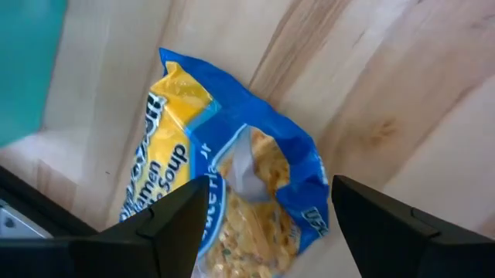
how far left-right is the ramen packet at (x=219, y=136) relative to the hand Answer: It's 24 mm left.
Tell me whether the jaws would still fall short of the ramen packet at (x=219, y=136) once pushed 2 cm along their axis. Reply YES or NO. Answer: NO
